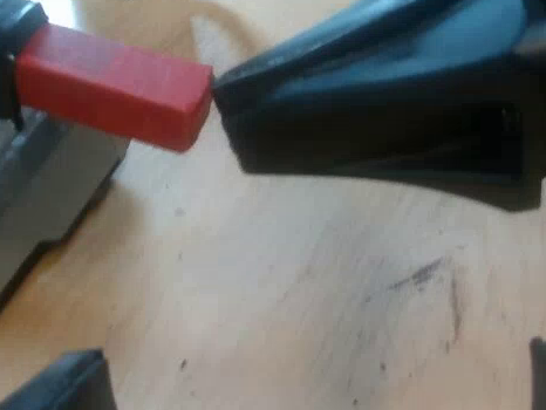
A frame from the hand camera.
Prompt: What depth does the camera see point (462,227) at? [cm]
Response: 35.7

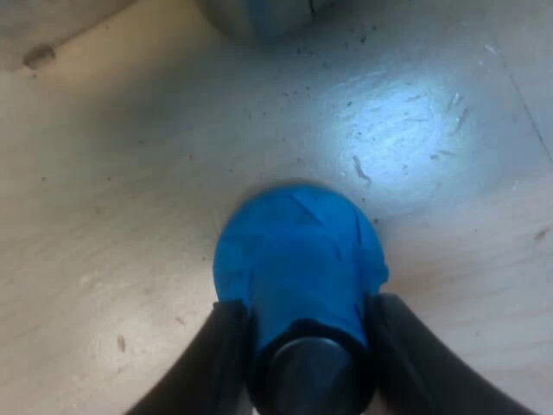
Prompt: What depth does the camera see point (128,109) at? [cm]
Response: 15.1

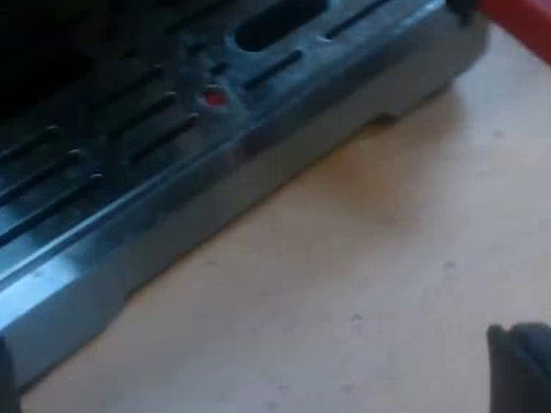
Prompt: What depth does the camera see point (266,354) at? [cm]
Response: 36.6

